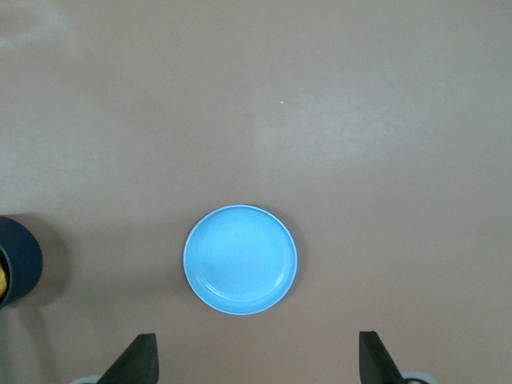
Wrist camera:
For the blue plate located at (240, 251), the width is 20cm.
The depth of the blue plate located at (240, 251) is 61cm.
